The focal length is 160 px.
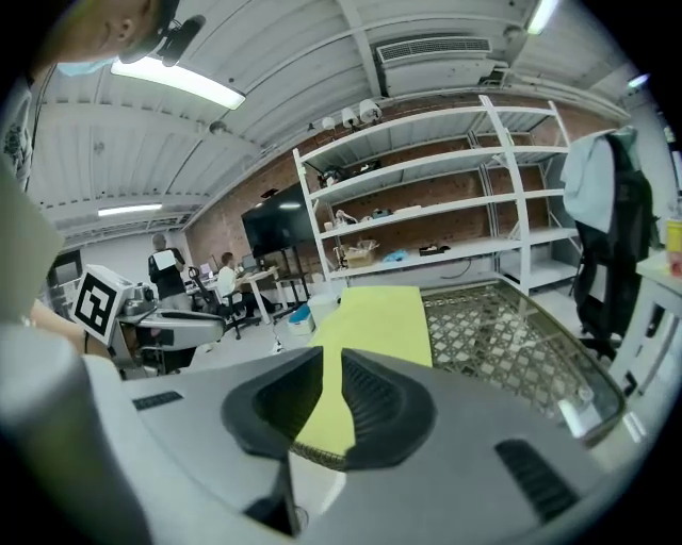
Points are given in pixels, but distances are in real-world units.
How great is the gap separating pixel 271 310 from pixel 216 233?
220.7 cm

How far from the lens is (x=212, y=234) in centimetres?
315.7

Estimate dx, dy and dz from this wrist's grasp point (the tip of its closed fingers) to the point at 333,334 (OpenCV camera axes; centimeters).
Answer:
(0.8, 13.3, 35.4)

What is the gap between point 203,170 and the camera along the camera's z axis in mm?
2108

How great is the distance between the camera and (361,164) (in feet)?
5.766

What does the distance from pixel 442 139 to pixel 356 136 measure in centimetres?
109.7

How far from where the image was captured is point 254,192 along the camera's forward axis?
2457mm

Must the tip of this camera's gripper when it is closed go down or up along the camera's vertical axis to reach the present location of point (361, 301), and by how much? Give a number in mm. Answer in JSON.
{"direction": "down", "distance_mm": 65}

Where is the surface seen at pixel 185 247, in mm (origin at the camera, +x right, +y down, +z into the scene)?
(-4265, -726, 3710)

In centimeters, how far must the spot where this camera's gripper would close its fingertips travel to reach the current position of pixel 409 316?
41.8

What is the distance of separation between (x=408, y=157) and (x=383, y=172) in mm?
795

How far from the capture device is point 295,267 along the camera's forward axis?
2.505 meters

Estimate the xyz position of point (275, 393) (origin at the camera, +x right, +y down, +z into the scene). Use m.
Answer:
(-0.027, 0.057, 0.062)

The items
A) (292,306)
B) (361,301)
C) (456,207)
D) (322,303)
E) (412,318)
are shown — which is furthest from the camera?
(292,306)

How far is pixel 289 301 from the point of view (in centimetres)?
273.1

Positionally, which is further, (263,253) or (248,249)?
(248,249)

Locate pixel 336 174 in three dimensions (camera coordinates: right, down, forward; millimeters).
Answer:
(37, -963, 1433)

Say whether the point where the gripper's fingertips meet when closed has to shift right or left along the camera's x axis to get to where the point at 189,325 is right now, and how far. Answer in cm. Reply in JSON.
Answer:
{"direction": "left", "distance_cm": 16.2}

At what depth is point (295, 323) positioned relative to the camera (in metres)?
1.683

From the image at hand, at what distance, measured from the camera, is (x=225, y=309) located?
1.945m

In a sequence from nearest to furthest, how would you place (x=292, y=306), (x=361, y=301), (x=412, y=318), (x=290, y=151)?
(x=412, y=318) → (x=361, y=301) → (x=290, y=151) → (x=292, y=306)

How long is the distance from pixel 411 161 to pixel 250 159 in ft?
8.259

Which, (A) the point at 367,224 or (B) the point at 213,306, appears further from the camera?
(B) the point at 213,306

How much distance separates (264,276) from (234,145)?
6.420 feet

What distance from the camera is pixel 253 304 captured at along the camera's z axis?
2385 mm

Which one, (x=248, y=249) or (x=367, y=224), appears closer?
(x=367, y=224)

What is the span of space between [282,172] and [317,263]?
1.502 meters
